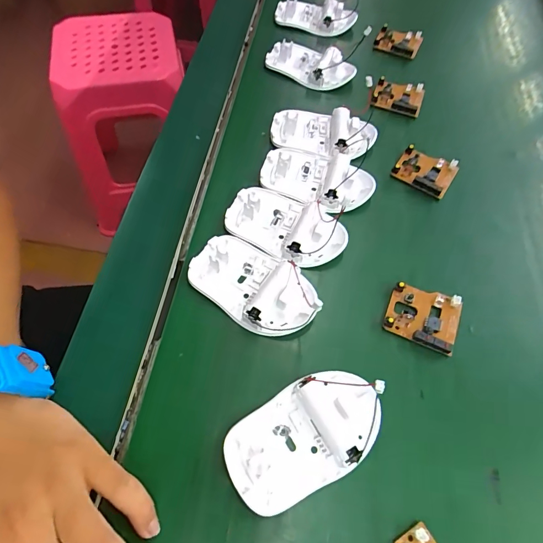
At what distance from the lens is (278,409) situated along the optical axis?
0.235 m

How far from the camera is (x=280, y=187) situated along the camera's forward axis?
323 mm

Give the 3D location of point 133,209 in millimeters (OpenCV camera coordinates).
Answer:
(-113, -51, 305)

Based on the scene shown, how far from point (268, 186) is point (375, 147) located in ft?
0.370

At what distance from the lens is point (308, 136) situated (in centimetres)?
35.6

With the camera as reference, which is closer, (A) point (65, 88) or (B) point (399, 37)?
(B) point (399, 37)

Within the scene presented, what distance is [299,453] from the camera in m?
0.224

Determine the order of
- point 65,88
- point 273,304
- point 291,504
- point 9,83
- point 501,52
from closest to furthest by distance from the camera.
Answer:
point 291,504 → point 273,304 → point 501,52 → point 65,88 → point 9,83

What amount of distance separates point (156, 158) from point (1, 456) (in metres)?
0.240

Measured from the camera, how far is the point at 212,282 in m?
0.276

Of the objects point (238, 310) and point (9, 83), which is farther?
point (9, 83)

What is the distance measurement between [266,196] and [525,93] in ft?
1.050

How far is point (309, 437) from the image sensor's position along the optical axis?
8.99 inches

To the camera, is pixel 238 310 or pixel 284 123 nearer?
pixel 238 310

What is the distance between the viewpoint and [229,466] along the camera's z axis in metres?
0.219

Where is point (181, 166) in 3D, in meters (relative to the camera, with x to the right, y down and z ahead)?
(-0.082, -0.095, 0.339)

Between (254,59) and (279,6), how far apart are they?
9.7cm

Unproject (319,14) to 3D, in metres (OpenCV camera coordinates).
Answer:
(0.057, -0.305, 0.443)

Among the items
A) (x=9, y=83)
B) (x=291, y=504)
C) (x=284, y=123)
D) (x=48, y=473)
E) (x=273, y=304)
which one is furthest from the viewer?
(x=9, y=83)

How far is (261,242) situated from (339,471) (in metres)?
0.166

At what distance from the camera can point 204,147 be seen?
35.2cm

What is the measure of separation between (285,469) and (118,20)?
3.722ft

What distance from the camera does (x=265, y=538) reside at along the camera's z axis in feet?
0.671
